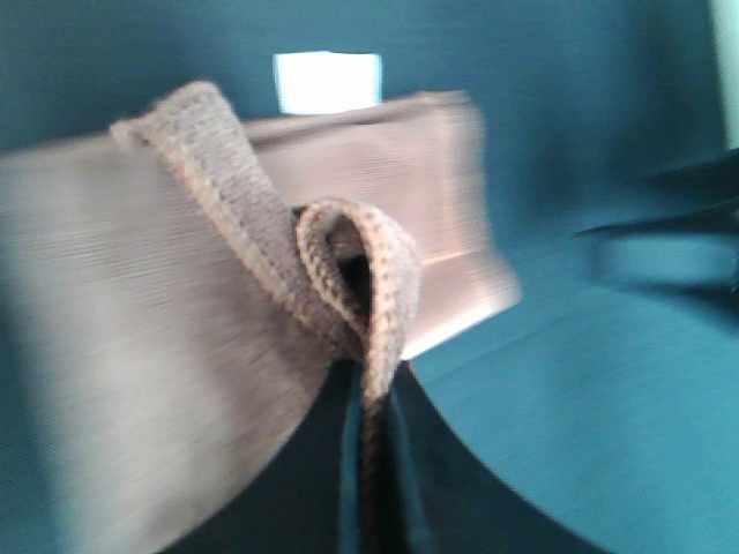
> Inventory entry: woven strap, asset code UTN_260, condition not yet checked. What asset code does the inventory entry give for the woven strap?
The asset code given is UTN_260.
> which of the surface at (310, 476) and the point at (329, 81) does the camera see from farther away
Reply in plain English.
The more distant is the point at (329, 81).
> The surface at (586, 486) closer than the surface at (149, 241)?
no
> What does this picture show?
It shows a close-up of a looped, greyish-brown fabric strap at a dark gripper, with a blurry pale brown object on a blue-green surface behind it.
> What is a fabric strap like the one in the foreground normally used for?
It is normally used for tying, fastening or carrying things.
> Please tell me the depth of the surface at (482, 498) as seen from the camera. Give it in mm. Reply in plain English.
Depth: 70 mm.
> Find the distance between the surface at (310, 476) and the point at (329, 81). Give it in mm. Reply in plain English.
It's about 201 mm.
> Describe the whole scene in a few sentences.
A greyish-brown strap with a looped end is held up close to the camera, with dark gripper jaws at the bottom of the view. Behind it, out of focus, is a pale brown, flat-sided object on a blue-green surface. A small white patch shows near the top, and a dark, blurry shape sits at the right edge.
